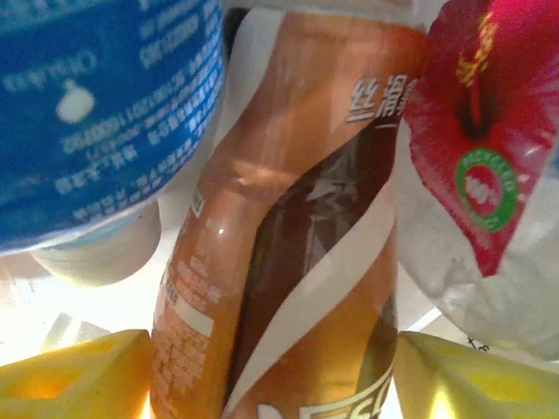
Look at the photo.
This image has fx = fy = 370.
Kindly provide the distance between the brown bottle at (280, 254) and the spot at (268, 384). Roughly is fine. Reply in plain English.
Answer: They're about 25 millimeters apart.
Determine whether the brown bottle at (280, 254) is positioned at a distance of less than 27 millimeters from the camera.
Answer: no
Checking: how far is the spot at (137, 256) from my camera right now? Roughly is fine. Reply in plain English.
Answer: 86 millimeters.
